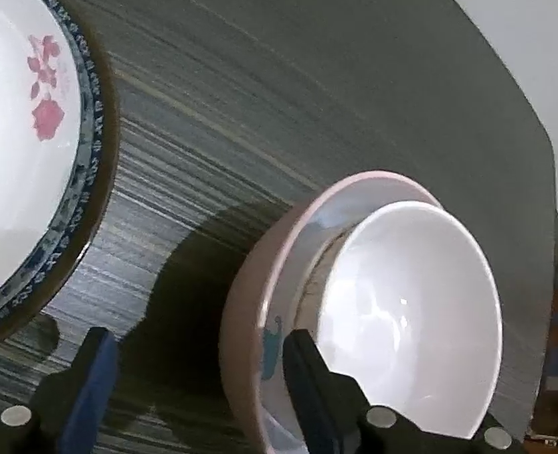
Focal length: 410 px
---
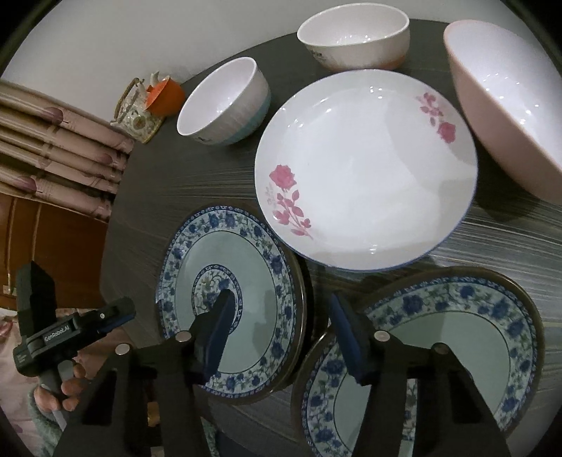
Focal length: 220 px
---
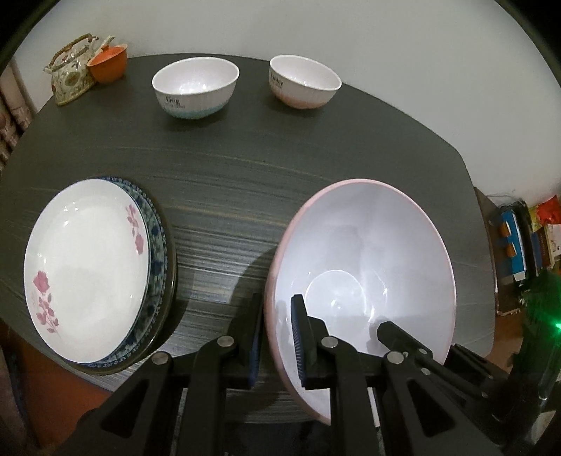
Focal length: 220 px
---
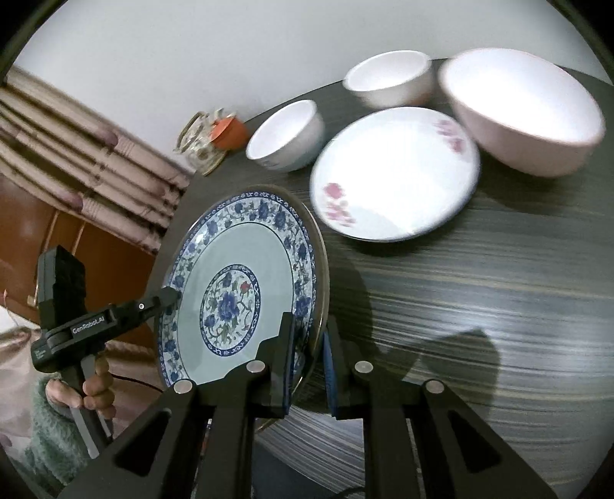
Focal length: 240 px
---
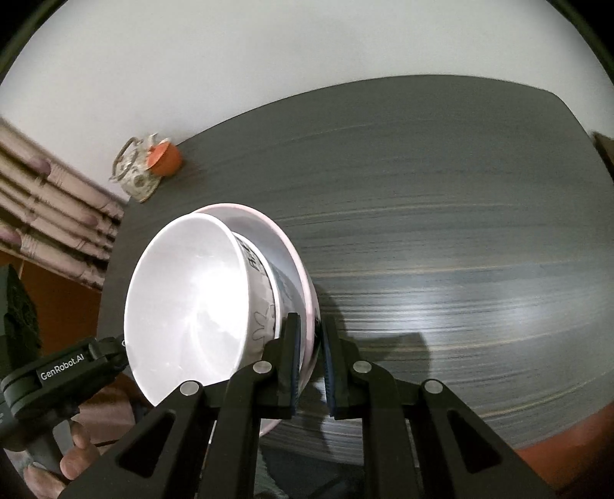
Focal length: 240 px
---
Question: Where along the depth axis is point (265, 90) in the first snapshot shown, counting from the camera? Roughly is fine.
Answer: 238 millimeters

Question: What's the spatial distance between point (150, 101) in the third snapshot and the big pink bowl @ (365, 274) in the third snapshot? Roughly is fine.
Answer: 369 millimeters

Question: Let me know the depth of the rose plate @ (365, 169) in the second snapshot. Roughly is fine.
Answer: 146 millimeters

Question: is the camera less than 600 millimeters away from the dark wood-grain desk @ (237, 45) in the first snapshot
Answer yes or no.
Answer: yes

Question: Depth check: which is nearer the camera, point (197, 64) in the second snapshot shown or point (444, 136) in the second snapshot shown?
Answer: point (444, 136) in the second snapshot shown

